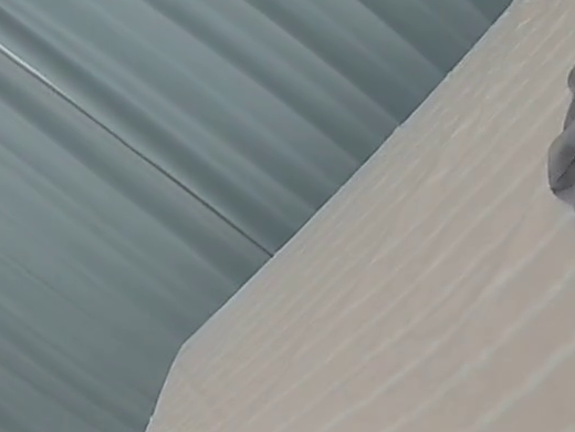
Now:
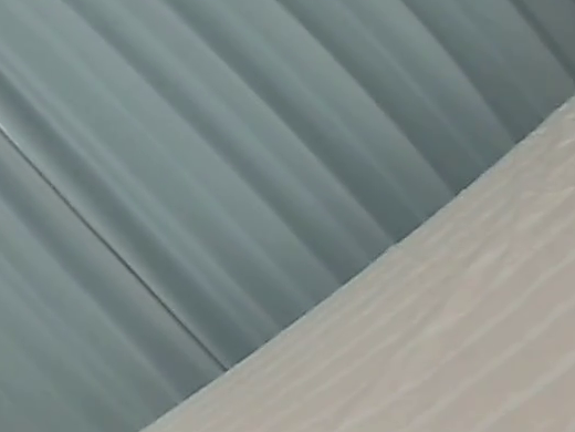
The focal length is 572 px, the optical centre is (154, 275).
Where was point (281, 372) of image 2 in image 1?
[322, 240]
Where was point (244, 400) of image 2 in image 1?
[297, 267]
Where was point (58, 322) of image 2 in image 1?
[121, 240]
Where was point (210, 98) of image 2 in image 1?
[225, 24]
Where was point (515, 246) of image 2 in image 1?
[485, 111]
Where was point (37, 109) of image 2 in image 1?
[74, 58]
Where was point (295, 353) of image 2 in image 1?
[331, 224]
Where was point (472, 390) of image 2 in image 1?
[458, 213]
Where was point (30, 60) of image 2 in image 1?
[61, 16]
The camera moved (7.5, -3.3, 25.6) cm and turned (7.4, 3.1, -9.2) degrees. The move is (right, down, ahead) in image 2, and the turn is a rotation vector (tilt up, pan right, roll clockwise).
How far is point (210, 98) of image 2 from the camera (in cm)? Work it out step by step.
Match in image 1: (225, 24)
Lens distortion: too large to triangulate
Depth by eye ≈ 142.0 cm
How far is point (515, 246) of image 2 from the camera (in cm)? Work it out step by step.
Match in image 1: (485, 111)
Lens distortion: too large to triangulate
Depth by eye ≈ 66.4 cm
